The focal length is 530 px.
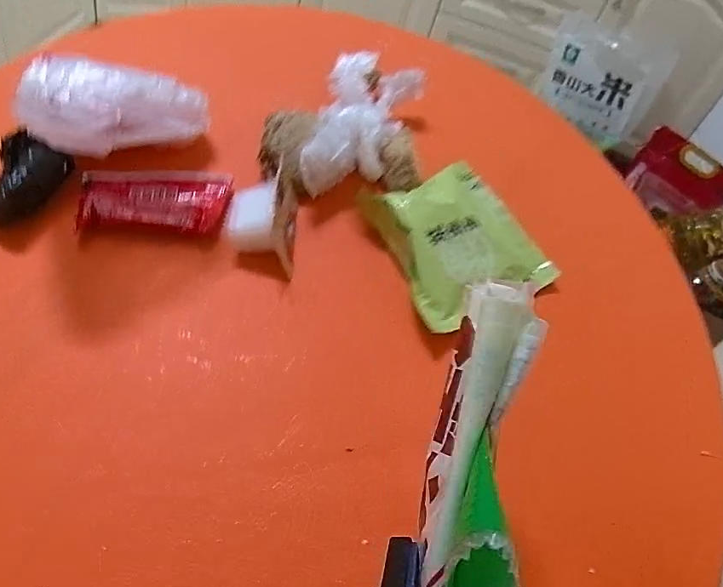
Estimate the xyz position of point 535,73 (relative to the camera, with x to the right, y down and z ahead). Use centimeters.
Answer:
(47.8, -68.4, 146.8)

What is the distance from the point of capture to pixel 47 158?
0.262m

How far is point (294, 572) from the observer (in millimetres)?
183

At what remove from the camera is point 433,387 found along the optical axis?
0.239 meters

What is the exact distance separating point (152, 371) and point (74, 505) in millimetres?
67

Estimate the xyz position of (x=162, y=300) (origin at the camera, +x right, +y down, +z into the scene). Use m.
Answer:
(-0.095, 0.000, 0.248)

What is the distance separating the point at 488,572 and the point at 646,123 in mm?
1680

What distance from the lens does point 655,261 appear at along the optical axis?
1.053 feet

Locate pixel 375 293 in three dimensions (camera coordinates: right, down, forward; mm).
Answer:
(7, 0, 265)

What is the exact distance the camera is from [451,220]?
0.907 feet

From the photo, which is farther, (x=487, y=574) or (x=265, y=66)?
(x=265, y=66)

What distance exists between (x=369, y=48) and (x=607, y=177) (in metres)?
0.215

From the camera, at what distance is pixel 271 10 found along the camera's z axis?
1.449 feet

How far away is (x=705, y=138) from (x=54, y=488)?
165.9cm

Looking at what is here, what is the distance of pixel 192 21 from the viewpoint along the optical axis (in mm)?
419

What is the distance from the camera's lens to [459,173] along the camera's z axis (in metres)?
0.301

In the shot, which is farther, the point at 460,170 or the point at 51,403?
the point at 460,170

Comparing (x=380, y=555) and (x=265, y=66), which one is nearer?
(x=380, y=555)

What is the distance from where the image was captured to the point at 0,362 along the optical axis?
218mm

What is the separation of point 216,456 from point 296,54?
0.316 meters

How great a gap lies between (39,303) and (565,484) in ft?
0.888

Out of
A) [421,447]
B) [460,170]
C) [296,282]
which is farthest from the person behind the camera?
[460,170]

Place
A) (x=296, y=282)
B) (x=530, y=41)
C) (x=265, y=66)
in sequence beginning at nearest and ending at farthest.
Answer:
(x=296, y=282)
(x=265, y=66)
(x=530, y=41)
